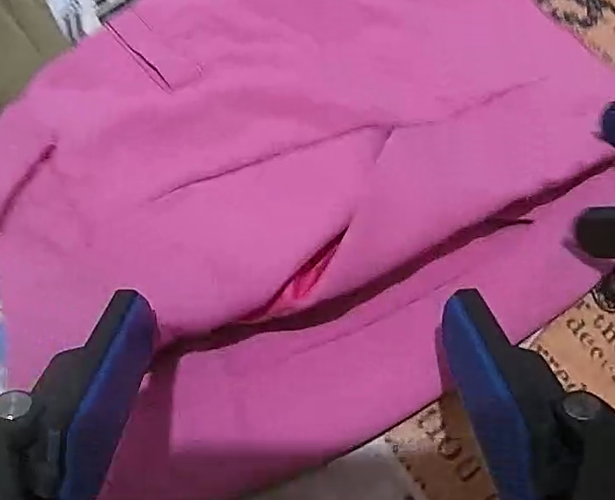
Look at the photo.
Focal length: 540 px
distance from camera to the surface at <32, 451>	7.3 cm
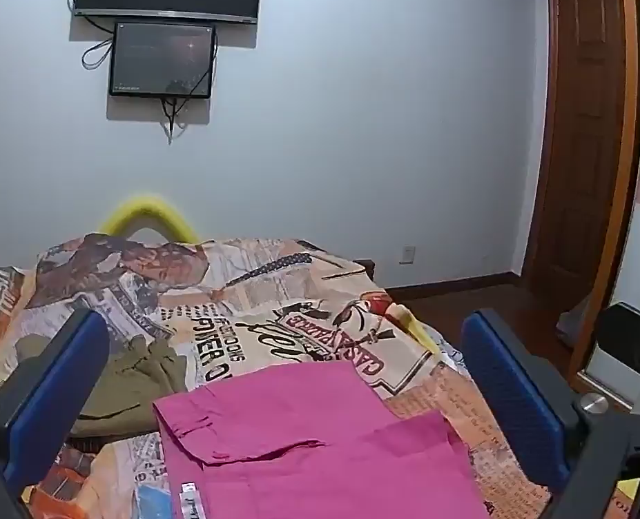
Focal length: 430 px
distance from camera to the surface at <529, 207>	239.7 cm
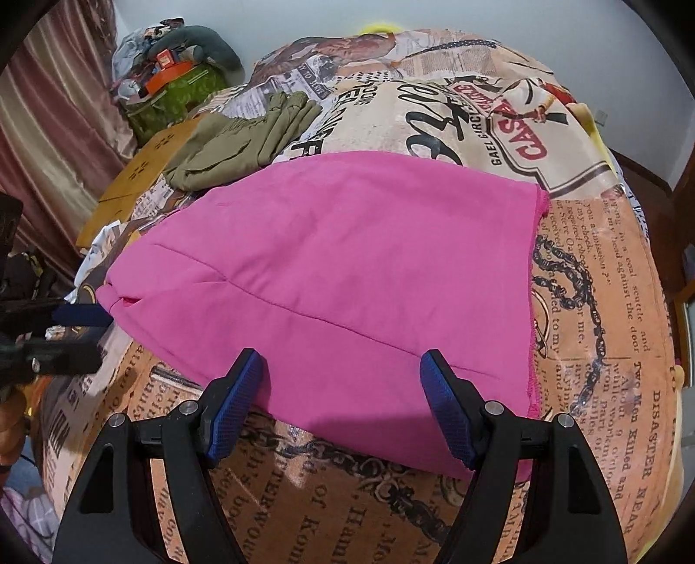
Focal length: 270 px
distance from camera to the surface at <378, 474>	9.2 cm
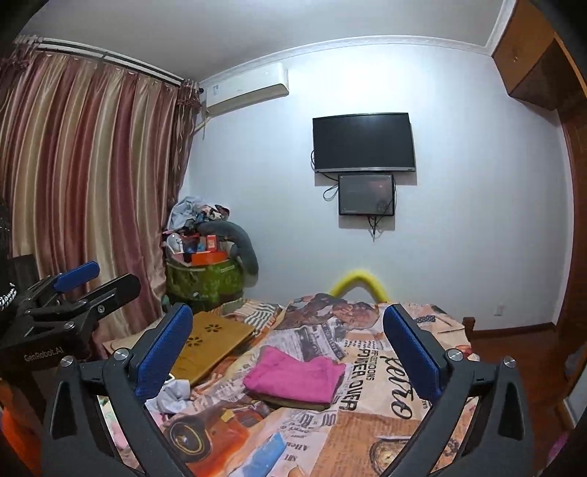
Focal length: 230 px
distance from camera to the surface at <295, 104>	168.1 cm
